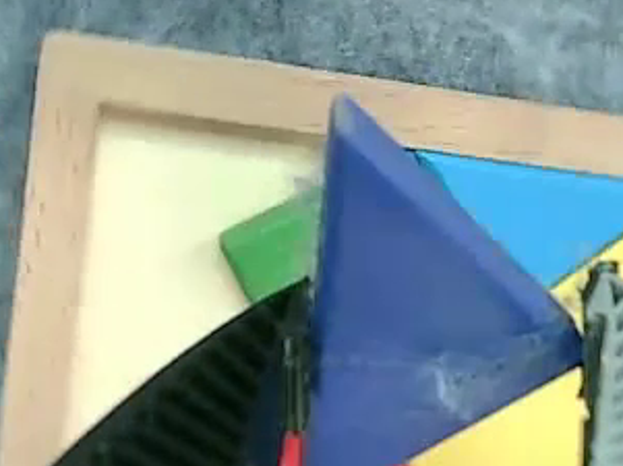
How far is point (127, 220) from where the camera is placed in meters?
0.157

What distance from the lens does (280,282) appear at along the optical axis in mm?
157

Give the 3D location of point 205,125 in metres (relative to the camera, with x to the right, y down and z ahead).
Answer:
(-0.017, -0.017, 0.152)

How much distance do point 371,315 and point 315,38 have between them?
57 millimetres

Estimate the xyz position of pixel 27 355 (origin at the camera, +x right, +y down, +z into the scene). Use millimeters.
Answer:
(-46, 20, 158)

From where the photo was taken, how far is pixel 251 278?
0.157m

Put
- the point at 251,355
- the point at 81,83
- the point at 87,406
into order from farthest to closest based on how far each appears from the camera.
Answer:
the point at 87,406 > the point at 81,83 > the point at 251,355

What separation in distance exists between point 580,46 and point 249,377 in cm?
8.8

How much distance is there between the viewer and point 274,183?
6.21 inches

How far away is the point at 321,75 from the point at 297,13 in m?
0.012

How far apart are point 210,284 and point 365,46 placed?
1.91 inches

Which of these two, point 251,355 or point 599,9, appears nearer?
point 251,355

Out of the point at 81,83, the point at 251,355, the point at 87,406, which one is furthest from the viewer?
the point at 87,406

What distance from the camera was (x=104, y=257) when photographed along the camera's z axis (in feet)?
0.520

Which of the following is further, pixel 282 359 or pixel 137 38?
pixel 137 38

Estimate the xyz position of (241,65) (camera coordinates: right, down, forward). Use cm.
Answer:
(-1.1, -2.7, 14.8)

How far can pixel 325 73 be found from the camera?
5.95 inches

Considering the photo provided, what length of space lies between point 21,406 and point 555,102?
10.4cm

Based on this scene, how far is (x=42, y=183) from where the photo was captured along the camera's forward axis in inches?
5.91

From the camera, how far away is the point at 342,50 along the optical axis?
6.17 inches

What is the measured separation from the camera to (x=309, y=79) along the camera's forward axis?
0.150 meters

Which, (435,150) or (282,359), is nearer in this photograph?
(282,359)

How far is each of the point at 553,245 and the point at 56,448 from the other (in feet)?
0.299
